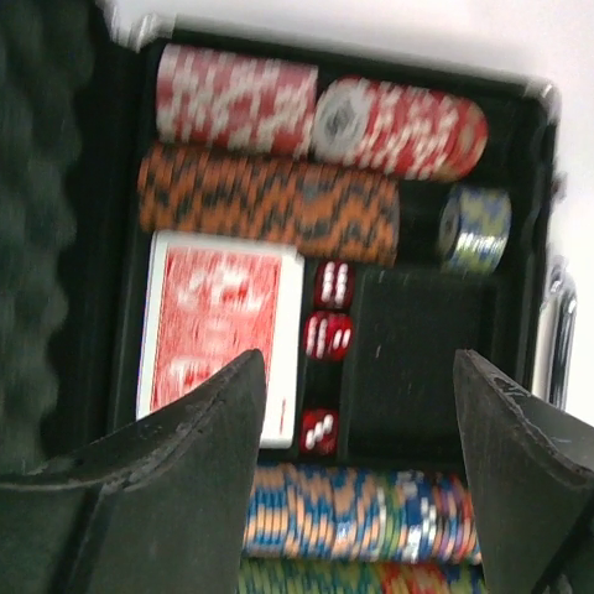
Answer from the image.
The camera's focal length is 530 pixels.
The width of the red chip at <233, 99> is 0.040 meters.
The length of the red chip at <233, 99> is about 0.067 meters.
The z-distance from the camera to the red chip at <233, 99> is 0.231 meters.
